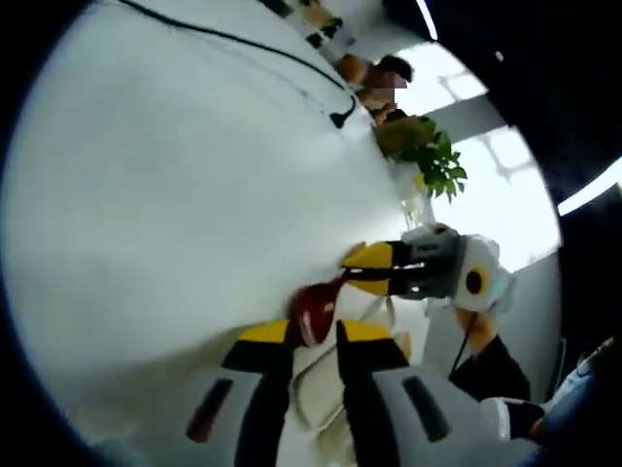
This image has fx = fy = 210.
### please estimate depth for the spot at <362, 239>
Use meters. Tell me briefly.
Looking through the camera, the spot at <362, 239> is about 0.246 metres away.

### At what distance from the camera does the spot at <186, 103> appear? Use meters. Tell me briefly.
The spot at <186, 103> lies at roughly 0.085 metres from the camera.

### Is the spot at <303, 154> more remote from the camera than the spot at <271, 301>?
Yes.

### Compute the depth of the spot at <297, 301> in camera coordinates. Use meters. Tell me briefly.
Measured from the camera, the spot at <297, 301> is 0.116 metres away.

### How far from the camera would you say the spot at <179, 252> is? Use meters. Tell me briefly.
The spot at <179, 252> is at a depth of 0.070 metres.

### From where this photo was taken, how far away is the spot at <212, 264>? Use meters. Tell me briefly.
From where the picture was taken, the spot at <212, 264> is about 0.082 metres away.

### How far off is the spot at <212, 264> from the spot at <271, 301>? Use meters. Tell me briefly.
Taking depth into account, the spot at <271, 301> and the spot at <212, 264> are 0.039 metres apart.

